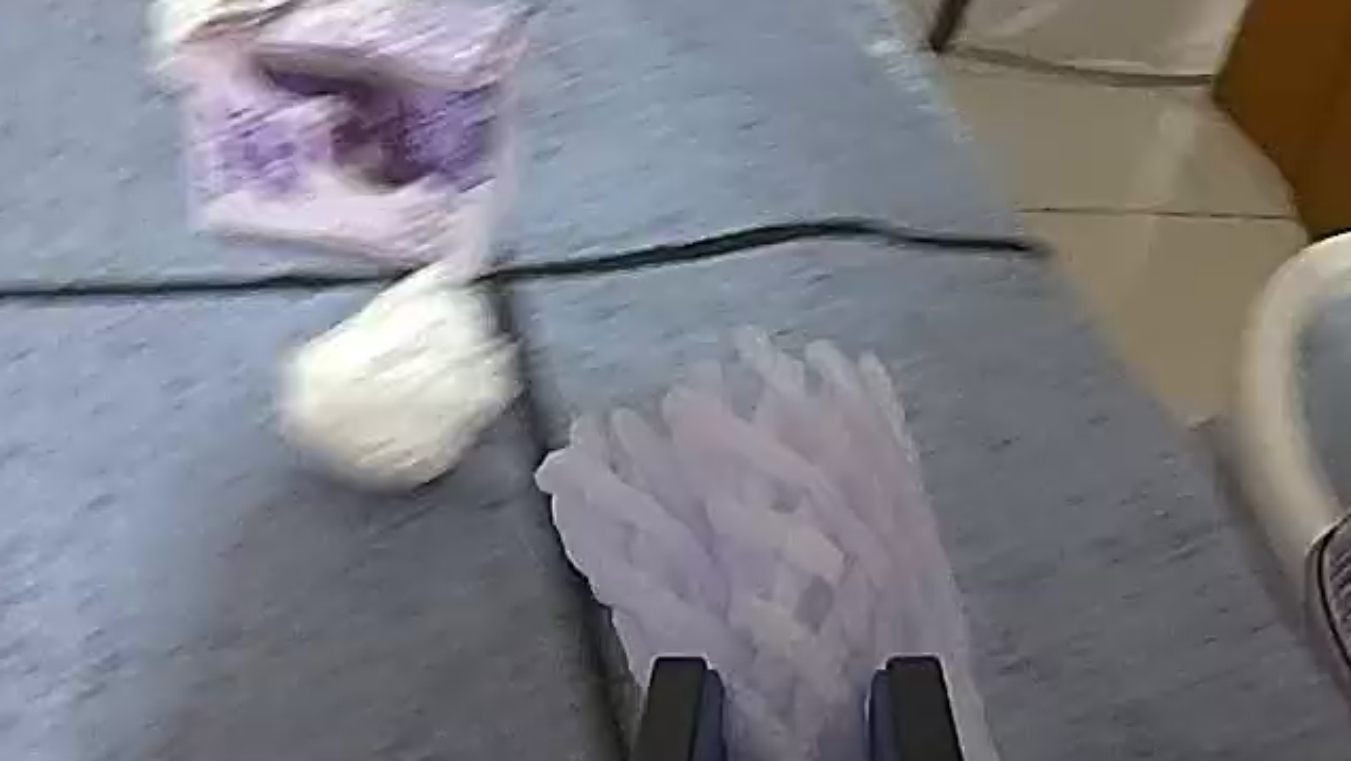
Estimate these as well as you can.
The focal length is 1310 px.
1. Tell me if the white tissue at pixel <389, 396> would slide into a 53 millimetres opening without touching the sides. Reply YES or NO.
YES.
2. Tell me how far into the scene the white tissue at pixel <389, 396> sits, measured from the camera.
About 219 millimetres.
